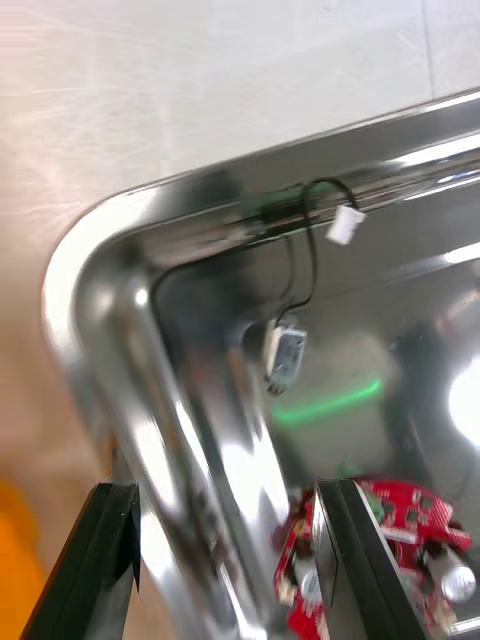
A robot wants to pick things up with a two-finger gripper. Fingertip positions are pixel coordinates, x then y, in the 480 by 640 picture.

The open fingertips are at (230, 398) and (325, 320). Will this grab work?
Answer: No

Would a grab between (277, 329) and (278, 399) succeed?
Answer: No

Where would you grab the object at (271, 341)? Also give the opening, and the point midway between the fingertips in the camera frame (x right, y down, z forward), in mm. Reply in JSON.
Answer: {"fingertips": [[237, 348], [321, 361]], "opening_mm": 35, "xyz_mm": [20, 18, 157]}

